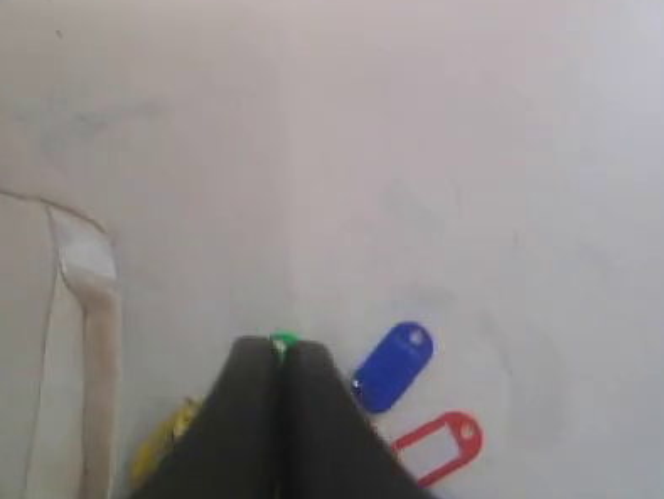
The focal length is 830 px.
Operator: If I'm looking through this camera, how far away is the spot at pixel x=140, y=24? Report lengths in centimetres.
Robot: Somewhere near 43.2cm.
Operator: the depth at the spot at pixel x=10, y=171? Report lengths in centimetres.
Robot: I'd estimate 35.9cm.
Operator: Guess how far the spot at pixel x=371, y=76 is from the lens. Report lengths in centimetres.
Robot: Maybe 43.5cm.
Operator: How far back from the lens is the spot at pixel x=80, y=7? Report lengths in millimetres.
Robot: Depth: 432mm.
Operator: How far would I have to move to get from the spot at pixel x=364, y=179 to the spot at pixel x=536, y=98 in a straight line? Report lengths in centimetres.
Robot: That's roughly 10.1cm.
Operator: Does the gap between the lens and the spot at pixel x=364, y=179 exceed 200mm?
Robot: yes
